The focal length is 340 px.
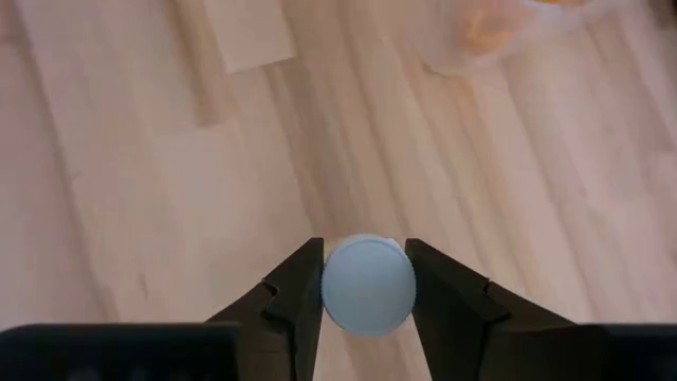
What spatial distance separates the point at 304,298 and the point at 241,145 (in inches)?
5.33

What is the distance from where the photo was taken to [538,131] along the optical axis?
0.21m

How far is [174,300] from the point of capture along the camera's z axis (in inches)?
6.97

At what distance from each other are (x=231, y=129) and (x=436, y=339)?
151 mm

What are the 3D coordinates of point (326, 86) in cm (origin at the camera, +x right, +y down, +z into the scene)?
(-0.5, -6.1, 19.7)

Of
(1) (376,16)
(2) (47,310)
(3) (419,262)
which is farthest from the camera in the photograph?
(1) (376,16)

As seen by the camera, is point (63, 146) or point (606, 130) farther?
point (606, 130)

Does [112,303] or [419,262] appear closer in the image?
[419,262]

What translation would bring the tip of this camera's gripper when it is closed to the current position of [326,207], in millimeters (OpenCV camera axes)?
(-16, -10, 81)

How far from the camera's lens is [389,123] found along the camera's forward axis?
199 mm

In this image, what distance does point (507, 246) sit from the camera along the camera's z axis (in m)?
0.20

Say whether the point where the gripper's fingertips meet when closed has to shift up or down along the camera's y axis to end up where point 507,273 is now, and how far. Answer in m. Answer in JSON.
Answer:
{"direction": "down", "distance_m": 0.029}

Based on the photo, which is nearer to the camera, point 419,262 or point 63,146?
point 419,262

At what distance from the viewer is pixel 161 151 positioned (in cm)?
18.3

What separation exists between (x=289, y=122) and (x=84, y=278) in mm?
133

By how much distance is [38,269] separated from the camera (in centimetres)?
17.1

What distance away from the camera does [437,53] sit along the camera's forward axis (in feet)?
0.68

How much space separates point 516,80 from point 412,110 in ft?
0.23

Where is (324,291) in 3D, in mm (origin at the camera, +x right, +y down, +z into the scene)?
(-3, 26, 91)

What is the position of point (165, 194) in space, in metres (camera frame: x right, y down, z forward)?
(-0.090, 0.001, 0.181)

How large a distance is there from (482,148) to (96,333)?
0.21 m

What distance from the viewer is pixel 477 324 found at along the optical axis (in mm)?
63

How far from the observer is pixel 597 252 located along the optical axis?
20.7cm

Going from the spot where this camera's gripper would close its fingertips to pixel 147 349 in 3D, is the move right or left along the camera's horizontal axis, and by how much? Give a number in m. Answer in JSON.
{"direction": "left", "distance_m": 0.030}

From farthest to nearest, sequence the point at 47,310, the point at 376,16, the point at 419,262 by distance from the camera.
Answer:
the point at 376,16, the point at 47,310, the point at 419,262

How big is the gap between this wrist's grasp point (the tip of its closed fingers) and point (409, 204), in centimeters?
9.3

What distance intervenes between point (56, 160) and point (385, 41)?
7.54 inches
